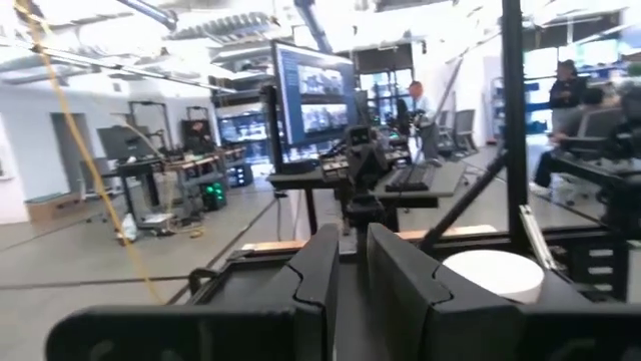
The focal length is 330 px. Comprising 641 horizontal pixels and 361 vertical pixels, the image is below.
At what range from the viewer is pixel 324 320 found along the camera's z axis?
62 millimetres

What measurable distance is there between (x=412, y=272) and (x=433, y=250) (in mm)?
804

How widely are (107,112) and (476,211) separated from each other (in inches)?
230.89

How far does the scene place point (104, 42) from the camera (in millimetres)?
4639

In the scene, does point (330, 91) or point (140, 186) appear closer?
point (330, 91)

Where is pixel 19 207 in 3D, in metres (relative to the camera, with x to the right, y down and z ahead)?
(-4.942, 0.376, 5.225)

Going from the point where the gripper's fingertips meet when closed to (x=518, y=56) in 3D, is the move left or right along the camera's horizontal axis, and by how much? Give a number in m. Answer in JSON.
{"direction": "right", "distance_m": 0.409}

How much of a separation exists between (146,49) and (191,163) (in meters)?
1.874

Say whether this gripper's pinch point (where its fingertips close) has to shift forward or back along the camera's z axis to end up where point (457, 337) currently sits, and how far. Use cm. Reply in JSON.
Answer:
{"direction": "back", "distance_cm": 6.0}

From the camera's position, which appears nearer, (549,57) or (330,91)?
(330,91)

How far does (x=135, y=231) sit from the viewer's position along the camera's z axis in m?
4.623

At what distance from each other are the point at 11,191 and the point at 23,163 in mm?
461

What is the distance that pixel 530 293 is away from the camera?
1.672 ft

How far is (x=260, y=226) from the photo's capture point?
433.3 centimetres

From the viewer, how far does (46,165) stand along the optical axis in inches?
216.10

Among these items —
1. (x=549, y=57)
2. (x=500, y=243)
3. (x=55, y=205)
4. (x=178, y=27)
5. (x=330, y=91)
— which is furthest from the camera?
(x=55, y=205)

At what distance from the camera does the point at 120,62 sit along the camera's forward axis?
5.392 meters

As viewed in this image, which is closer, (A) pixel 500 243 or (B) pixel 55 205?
(A) pixel 500 243

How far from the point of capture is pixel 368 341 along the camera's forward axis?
53.0 centimetres

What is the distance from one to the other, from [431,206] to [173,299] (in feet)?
8.086

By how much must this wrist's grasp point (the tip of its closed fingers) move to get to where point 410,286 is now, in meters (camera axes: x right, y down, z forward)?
(0.008, 0.002, -0.042)

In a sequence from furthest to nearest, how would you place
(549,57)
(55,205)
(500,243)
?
(55,205) > (549,57) > (500,243)

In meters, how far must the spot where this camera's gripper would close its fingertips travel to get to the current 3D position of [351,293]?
0.615

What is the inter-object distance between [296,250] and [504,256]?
20.57 inches

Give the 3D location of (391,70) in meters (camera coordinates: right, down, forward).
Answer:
(1.074, -1.786, 5.108)

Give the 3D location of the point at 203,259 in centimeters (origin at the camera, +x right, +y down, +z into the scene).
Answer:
(-129.4, 81.6, 350.9)

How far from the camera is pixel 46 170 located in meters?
5.487
